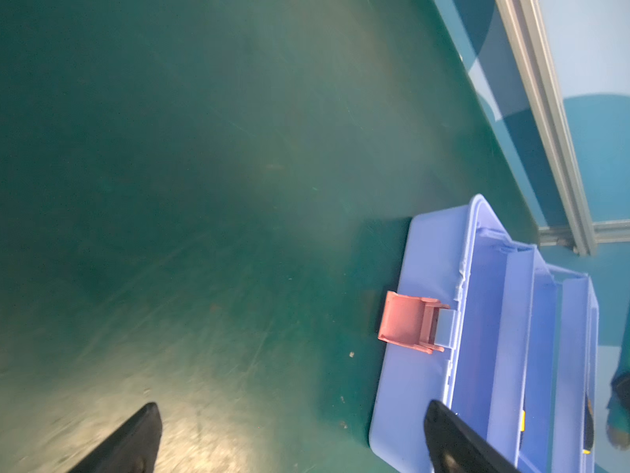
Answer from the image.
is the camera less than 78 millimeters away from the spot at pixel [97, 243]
No
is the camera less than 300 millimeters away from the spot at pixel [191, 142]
Yes
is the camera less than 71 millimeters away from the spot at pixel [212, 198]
No
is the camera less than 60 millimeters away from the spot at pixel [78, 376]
No
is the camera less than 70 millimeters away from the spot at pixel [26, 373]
No
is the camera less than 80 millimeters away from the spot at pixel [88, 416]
No
